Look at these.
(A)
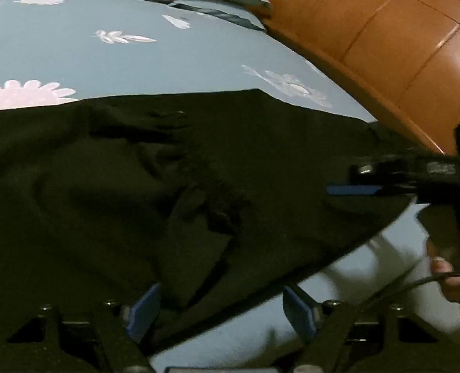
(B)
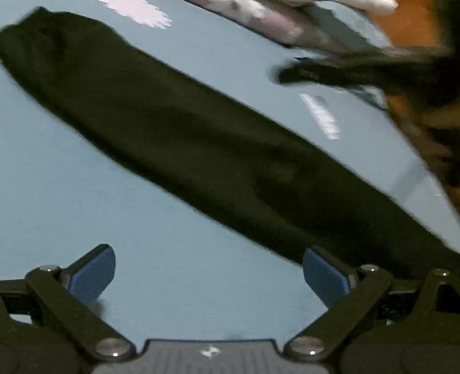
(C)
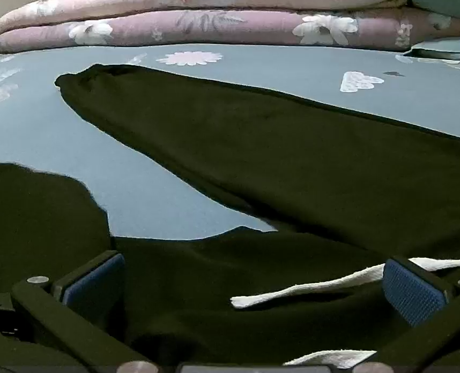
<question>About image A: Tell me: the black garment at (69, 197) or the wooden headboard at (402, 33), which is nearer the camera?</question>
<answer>black garment</answer>
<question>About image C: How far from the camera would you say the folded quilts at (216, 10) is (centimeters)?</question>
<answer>100.3</answer>
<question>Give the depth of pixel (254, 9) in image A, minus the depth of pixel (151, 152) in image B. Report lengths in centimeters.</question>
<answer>82.4</answer>
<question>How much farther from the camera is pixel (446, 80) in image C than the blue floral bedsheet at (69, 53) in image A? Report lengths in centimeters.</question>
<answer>26.8</answer>
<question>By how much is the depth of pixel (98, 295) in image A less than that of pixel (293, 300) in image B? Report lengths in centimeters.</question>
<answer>13.0</answer>
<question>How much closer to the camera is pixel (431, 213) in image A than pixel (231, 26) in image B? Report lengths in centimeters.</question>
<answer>52.5</answer>
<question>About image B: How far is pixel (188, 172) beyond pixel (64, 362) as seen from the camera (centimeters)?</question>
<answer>22.8</answer>
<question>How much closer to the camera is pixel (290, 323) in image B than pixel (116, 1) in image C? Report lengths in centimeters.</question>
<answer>87.6</answer>
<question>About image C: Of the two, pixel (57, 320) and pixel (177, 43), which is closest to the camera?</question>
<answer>pixel (57, 320)</answer>
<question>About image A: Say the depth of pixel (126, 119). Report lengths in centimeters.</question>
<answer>20.8</answer>
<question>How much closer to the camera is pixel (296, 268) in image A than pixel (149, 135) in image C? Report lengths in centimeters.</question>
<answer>21.9</answer>
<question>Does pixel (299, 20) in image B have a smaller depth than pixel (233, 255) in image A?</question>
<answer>no</answer>
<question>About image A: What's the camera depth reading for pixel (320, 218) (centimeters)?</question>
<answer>27.1</answer>
